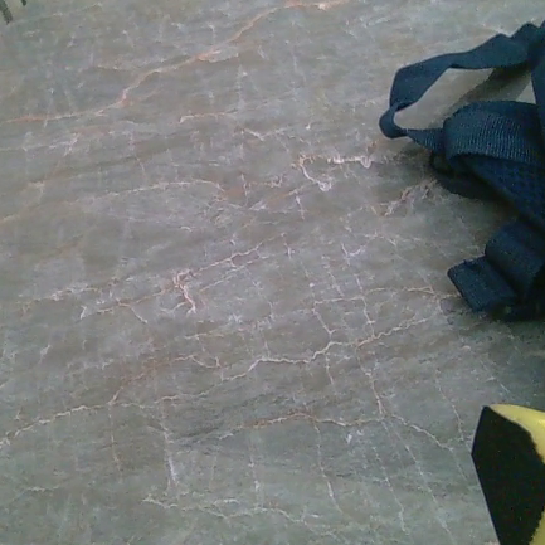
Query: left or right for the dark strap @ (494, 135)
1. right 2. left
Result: 1
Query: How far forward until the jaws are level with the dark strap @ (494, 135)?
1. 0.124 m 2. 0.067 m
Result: 1
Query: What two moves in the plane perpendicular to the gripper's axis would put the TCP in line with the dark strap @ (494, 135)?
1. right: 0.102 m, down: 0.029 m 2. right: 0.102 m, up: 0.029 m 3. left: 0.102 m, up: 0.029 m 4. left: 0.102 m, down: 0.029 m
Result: 2
